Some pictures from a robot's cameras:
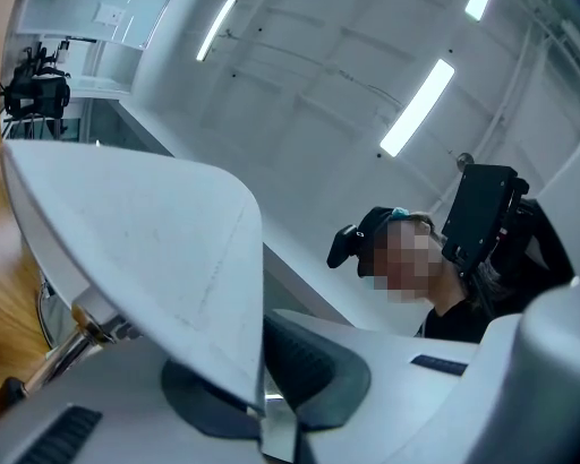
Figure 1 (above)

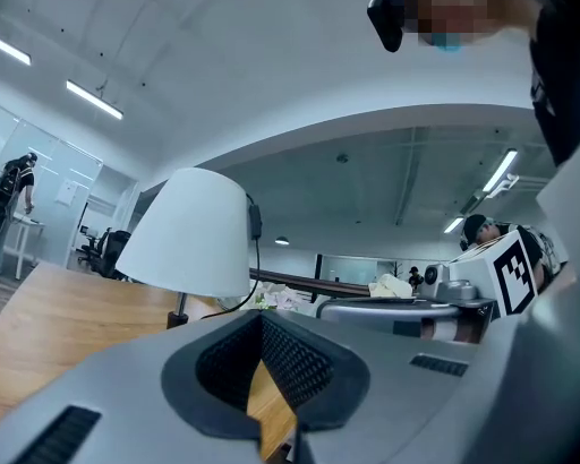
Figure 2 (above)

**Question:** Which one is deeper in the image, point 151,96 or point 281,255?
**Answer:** point 281,255

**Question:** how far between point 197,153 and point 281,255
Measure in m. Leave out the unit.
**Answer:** 4.42

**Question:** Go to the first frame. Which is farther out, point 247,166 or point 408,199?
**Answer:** point 247,166

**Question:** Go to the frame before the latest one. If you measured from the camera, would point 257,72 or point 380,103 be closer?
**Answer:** point 380,103

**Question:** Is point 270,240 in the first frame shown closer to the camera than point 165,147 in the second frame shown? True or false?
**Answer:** true

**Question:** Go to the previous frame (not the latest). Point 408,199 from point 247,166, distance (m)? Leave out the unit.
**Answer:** 2.40

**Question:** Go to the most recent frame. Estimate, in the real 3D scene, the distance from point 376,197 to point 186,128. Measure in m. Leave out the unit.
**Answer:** 4.46

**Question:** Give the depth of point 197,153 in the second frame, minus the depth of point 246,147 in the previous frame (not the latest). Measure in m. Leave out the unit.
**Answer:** -0.61

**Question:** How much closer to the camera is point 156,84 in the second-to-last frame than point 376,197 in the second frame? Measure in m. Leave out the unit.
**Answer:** 1.81

